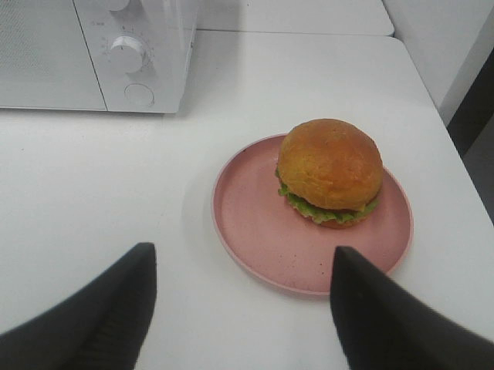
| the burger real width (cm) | 10.0 |
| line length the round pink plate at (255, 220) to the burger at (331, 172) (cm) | 10.0 |
